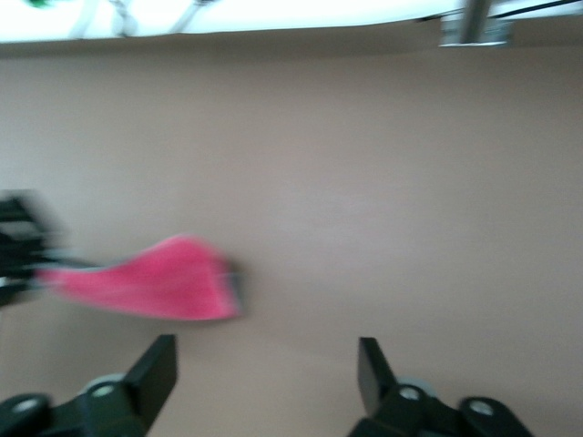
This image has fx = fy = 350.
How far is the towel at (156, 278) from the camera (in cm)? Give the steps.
True size ≈ 25.7 cm
Edges: (38, 278), (240, 278)
Size in pixels = 240 − 38 = 202 px
Distance = focal length × true size / size in pixels = 350 × 25.7 / 202 = 44.5 cm
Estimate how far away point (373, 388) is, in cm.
12.0
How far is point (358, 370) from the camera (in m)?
0.15
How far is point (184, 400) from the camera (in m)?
0.53
